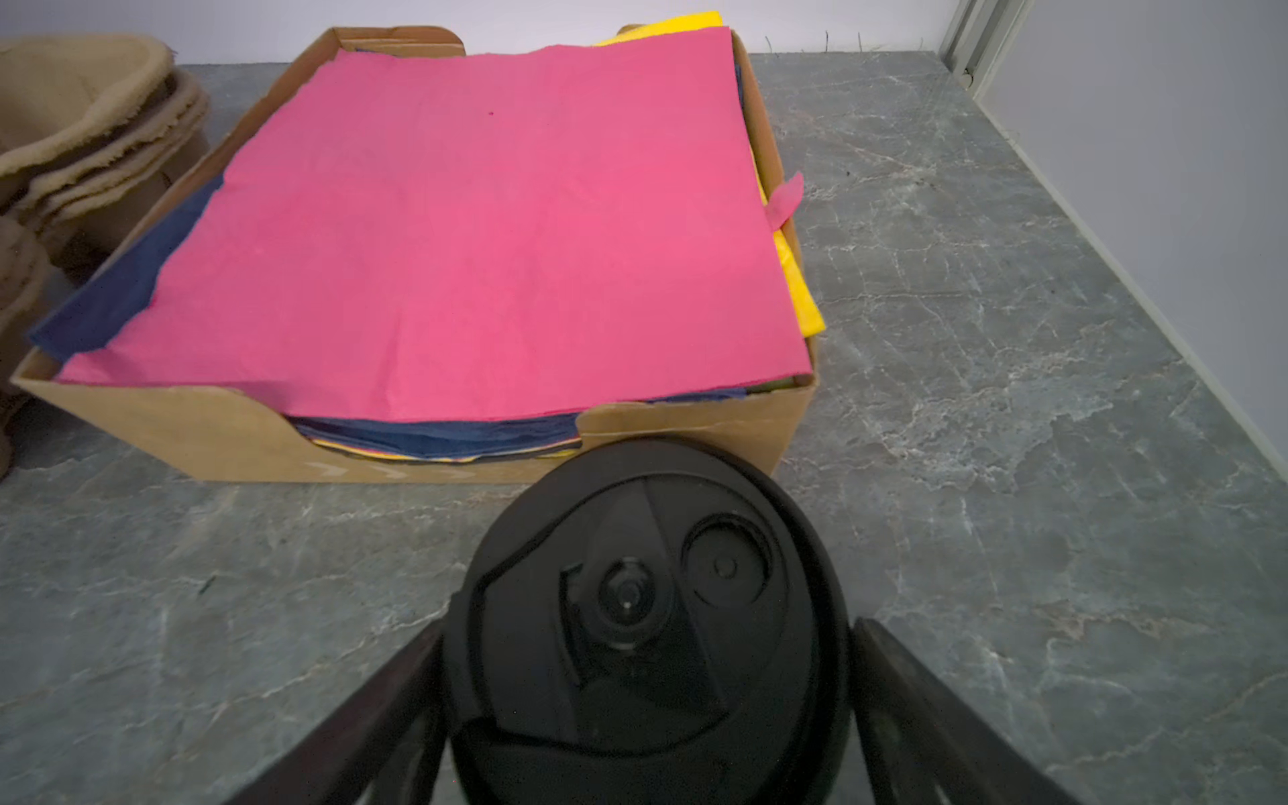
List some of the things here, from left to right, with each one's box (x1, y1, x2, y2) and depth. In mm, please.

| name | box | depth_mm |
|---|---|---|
| cardboard box | [13, 26, 817, 483] | 132 |
| pink paper sheet | [58, 28, 810, 422] | 158 |
| yellow paper sheet | [596, 11, 826, 337] | 124 |

